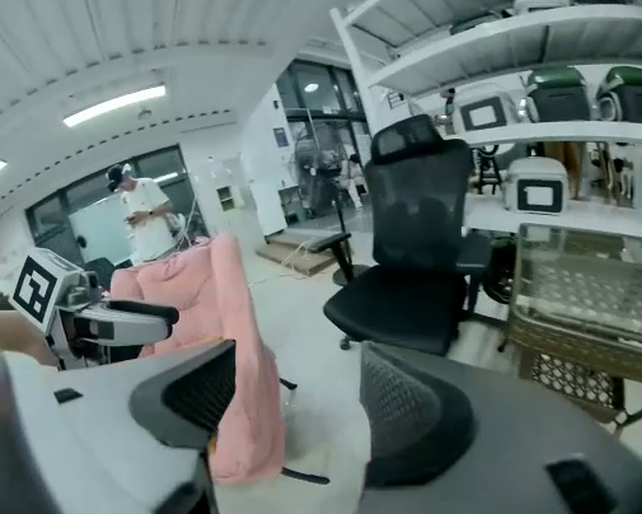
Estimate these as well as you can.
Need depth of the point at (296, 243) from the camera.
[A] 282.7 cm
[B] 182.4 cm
[A] 282.7 cm
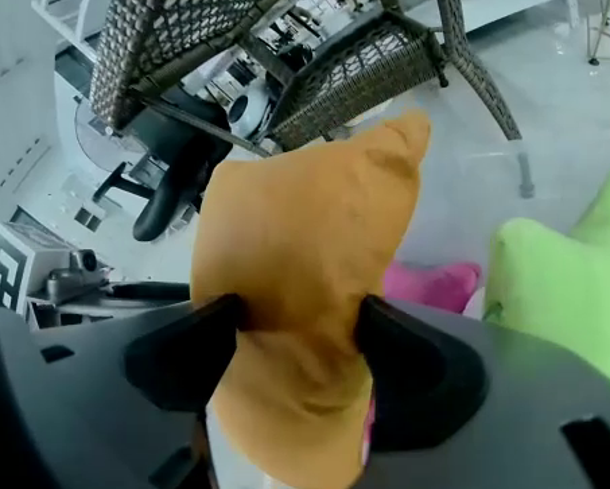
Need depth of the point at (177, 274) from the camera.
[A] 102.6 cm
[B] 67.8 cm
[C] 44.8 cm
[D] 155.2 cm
[D] 155.2 cm
